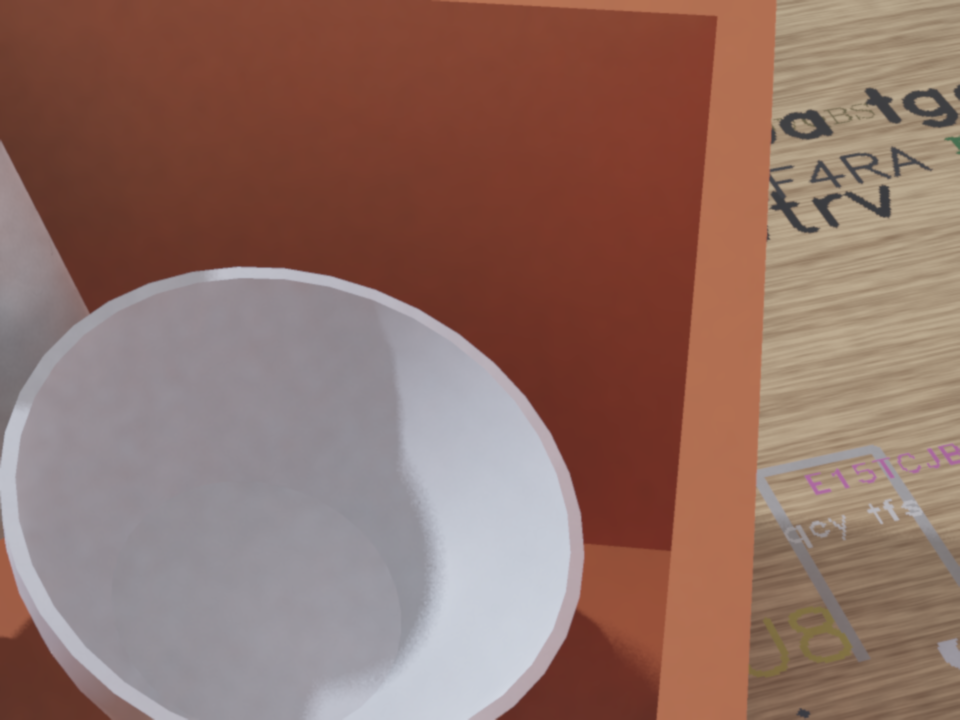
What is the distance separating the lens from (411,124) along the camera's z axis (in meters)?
0.462

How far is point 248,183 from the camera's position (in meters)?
0.480

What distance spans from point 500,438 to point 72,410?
9.2 cm

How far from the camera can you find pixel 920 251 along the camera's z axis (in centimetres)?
64.8

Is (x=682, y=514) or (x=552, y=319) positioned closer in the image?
(x=682, y=514)

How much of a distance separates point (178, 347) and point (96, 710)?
12.1 cm

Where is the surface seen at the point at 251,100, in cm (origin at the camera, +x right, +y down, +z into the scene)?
(-5.4, -6.1, 46.4)

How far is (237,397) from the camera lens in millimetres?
441

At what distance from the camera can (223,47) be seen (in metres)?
0.456

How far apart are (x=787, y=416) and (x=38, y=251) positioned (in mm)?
247

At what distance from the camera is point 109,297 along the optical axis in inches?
20.06

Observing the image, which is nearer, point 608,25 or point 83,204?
point 608,25

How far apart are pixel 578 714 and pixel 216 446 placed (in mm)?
123

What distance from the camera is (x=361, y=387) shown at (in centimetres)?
44.4

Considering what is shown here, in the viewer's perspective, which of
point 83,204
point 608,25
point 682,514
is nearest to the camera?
point 682,514

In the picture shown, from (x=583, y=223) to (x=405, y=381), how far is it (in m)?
0.065

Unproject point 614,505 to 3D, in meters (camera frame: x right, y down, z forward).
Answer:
(0.036, 0.039, 0.532)

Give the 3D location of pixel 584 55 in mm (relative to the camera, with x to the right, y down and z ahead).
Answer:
(24, -69, 444)

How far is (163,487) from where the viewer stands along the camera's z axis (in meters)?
0.434

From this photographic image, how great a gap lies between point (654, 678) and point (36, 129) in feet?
0.679

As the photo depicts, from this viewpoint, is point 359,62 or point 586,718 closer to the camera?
point 359,62

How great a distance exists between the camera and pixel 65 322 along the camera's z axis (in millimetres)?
439

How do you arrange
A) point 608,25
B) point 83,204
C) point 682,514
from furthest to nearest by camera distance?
point 83,204 > point 608,25 > point 682,514
